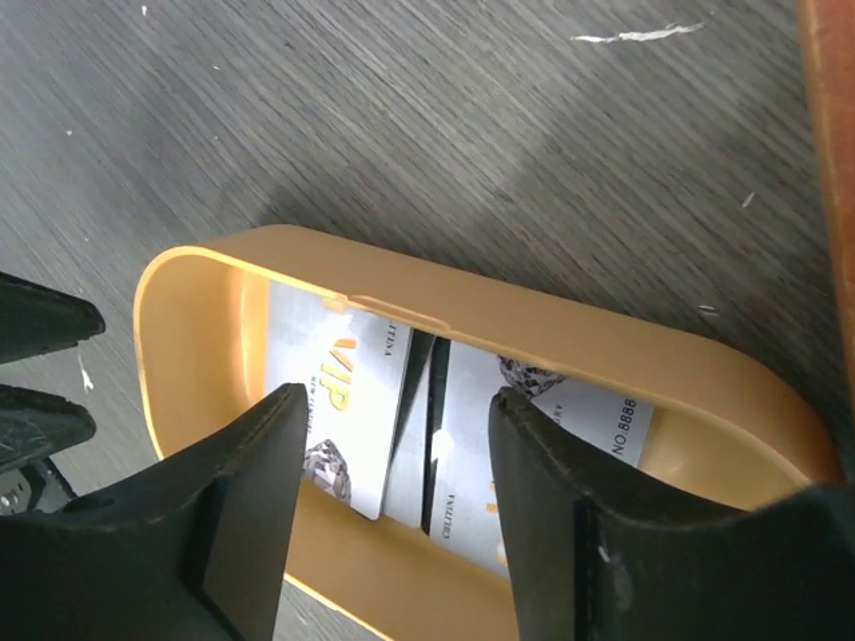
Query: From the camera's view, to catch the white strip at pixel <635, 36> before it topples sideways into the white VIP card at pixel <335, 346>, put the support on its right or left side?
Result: left
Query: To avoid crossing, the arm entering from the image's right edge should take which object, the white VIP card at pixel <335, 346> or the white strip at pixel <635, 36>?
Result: the white strip
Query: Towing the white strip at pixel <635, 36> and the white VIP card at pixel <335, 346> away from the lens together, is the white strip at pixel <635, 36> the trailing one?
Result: yes
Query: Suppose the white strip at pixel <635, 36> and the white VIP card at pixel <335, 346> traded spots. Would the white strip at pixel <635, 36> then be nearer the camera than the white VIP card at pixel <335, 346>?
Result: no
